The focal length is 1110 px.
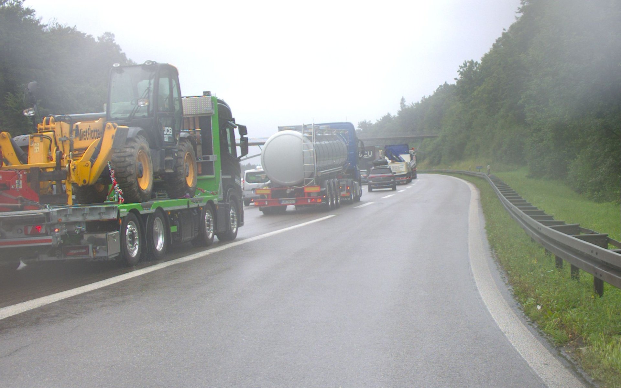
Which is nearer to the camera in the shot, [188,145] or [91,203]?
[91,203]

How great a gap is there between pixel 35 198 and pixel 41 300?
150 inches

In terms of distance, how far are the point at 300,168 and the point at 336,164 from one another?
456cm

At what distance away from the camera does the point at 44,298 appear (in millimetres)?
14534

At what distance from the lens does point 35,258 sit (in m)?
16.5

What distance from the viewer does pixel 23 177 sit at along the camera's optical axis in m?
16.6

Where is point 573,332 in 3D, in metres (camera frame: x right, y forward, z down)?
(2.41, 10.07, 1.29)

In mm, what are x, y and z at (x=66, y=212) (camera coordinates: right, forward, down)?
(-3325, 15224, 311)

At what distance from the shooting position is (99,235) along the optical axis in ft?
56.0

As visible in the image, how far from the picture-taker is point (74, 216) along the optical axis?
15684 mm

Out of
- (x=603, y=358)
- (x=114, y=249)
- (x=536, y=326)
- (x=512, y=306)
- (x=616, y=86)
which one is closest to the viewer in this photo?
(x=603, y=358)

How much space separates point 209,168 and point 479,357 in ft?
49.5

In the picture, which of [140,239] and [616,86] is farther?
[616,86]

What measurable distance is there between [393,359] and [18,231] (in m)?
7.76

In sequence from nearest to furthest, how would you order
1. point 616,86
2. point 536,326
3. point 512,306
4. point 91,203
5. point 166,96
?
point 536,326
point 512,306
point 91,203
point 166,96
point 616,86

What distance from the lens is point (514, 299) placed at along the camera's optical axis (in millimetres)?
13217

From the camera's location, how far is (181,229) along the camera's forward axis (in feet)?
67.0

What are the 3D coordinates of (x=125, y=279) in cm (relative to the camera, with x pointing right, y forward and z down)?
(-259, 1572, 126)

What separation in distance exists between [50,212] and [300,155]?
24719 mm

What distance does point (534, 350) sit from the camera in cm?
949

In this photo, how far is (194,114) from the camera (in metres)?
23.7

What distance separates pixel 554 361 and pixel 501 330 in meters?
1.73

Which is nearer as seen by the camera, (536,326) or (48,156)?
(536,326)
